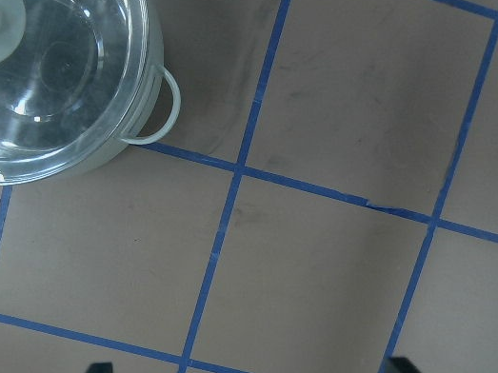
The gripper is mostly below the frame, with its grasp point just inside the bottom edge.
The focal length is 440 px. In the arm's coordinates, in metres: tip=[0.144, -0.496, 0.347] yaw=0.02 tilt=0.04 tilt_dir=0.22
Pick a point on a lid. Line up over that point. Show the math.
Lid: at (58, 92)
Spot straight below the gripper: (212, 231)
Error right in the image ≈ -0.142 m
Error up in the image ≈ 0.145 m
Image right, in the arm's axes = (cos(yaw), sin(yaw)) = (cos(0.02), sin(0.02)) = (1.000, 0.020)
Image up, in the arm's axes = (-sin(yaw), cos(yaw)) = (-0.020, 1.000)
Move = error right × image right + error up × image up = -0.142 × (1.000, 0.020) + 0.145 × (-0.020, 1.000) = (-0.145, 0.142) m
Target = tip + move = (0.144, -0.496) + (-0.145, 0.142) = (-0.001, -0.354) m
Distance to move = √((-0.145)² + 0.142²) = 0.203 m
Lined up before moving (within 0.02 m)? 0.203 ≥ 0.02, so no
